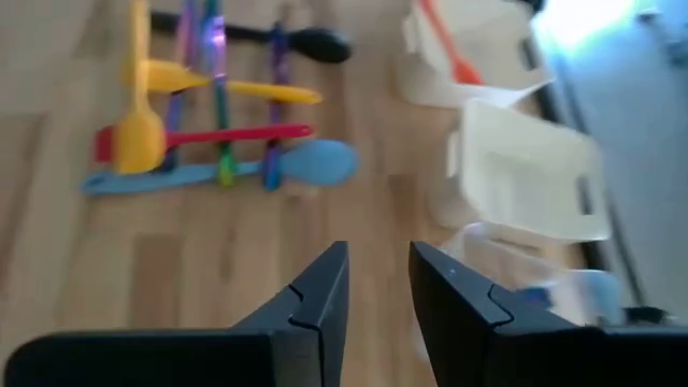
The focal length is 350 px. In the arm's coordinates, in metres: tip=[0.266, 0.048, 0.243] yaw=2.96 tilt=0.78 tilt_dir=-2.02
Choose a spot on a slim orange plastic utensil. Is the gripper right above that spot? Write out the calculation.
Slim orange plastic utensil: at (464, 73)
Spot straight below the gripper: (294, 308)
Offset right in the picture ≈ 0.206 m
Offset up in the picture ≈ 0.305 m
Picture right, in the arm's axes = (cos(yaw), sin(yaw)) = (cos(2.96), sin(2.96)) = (-0.984, 0.181)
Picture up, in the arm's axes = (-sin(yaw), cos(yaw)) = (-0.181, -0.984)
Move = offset right * picture right + offset up * picture up = 0.206 * (-0.984, 0.181) + 0.305 * (-0.181, -0.984) = (-0.258, -0.263) m
New position = tip + move = (0.266, 0.048) + (-0.258, -0.263) = (0.008, -0.215) m
Length of the move = sqrt((-0.258)^2 + (-0.263)^2) = 0.368 m
Lined up (within 0.02 m)? 0.368 >= 0.02, so no
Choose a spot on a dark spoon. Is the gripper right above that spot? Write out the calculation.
Dark spoon: at (316, 42)
Spot straight below the gripper: (294, 308)
Offset right in the picture ≈ 0.005 m
Offset up in the picture ≈ 0.327 m
Picture right, in the arm's axes = (cos(yaw), sin(yaw)) = (cos(2.96), sin(2.96)) = (-0.984, 0.181)
Picture up, in the arm's axes = (-sin(yaw), cos(yaw)) = (-0.181, -0.984)
Move = offset right * picture right + offset up * picture up = 0.005 * (-0.984, 0.181) + 0.327 * (-0.181, -0.984) = (-0.064, -0.321) m
New position = tip + move = (0.266, 0.048) + (-0.064, -0.321) = (0.202, -0.273) m
Length of the move = sqrt((-0.064)^2 + (-0.321)^2) = 0.327 m
Lined up (within 0.02 m)? 0.327 >= 0.02, so no
